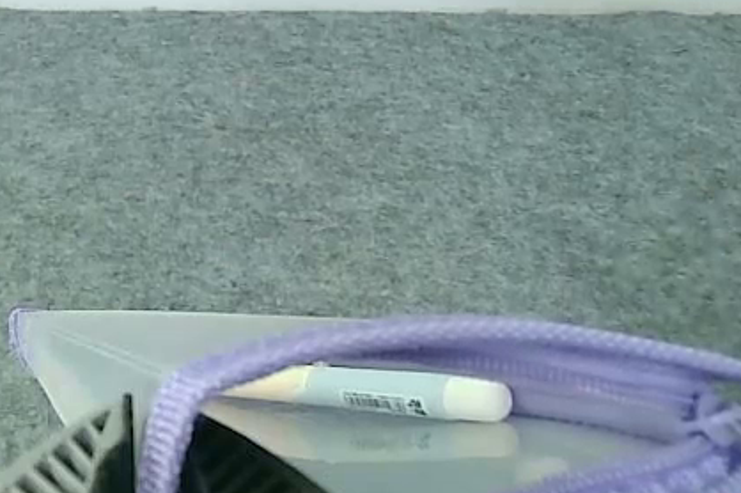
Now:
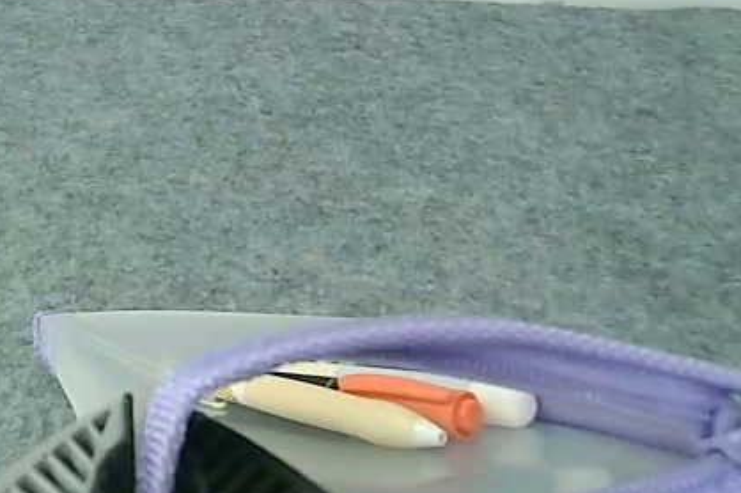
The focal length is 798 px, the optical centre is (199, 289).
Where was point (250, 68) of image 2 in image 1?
[203, 84]
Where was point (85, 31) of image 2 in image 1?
[39, 54]
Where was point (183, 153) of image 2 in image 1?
[139, 171]
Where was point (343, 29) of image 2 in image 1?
[292, 43]
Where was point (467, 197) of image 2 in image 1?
[418, 203]
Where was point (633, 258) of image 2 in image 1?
[580, 255]
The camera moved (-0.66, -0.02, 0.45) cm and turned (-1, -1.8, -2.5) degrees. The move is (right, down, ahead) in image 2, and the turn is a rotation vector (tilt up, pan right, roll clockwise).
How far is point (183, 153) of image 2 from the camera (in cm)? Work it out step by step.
In image 1: (139, 171)
Lens distortion: small
With the camera's turn undone = (139, 171) rotated by (1, 1.8, 2.5) degrees = (170, 155)
Disparity in x = 170 - 183 = -13 px
Pixels from centre = 170 - 199 = -29 px
Depth = (focal length * move right - pixels from centre * move ahead) / disparity = (798 * (-0.66) - (-29) * 0.45) / (-13) = (-526.68 - (-13.05)) / (-13) = -513.63 / (-13) = 39.5 cm
